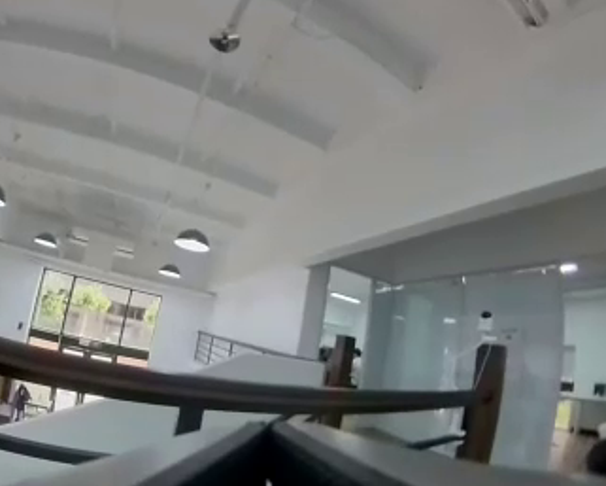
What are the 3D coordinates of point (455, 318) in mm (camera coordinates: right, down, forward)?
(2176, 1005, 3765)

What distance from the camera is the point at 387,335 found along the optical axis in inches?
176.94

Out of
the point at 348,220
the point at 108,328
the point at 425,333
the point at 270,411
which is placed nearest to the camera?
the point at 270,411

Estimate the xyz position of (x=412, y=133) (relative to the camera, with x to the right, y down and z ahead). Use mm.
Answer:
(984, -984, 2489)

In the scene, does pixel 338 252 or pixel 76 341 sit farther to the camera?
pixel 76 341

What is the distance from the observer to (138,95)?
301.7 centimetres

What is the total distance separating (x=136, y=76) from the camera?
9.054 ft

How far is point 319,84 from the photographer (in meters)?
2.901

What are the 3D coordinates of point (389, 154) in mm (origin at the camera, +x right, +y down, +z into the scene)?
(829, -847, 2693)

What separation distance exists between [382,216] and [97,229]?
5483mm

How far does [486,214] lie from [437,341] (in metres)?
2.633

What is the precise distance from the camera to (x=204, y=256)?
229.78 inches

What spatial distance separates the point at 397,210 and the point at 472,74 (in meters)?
1.264

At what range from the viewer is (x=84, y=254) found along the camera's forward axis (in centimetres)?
482.0

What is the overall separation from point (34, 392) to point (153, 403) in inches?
224.20

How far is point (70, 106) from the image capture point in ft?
9.999

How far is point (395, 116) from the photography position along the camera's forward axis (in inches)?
108.11

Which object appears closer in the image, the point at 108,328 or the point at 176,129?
the point at 176,129

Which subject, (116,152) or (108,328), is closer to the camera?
(116,152)

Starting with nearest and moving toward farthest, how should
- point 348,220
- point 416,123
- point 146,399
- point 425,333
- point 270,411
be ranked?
point 146,399 → point 270,411 → point 416,123 → point 348,220 → point 425,333

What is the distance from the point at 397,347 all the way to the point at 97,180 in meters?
5.692

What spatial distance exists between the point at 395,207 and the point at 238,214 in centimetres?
336.4

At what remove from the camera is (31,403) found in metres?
3.193
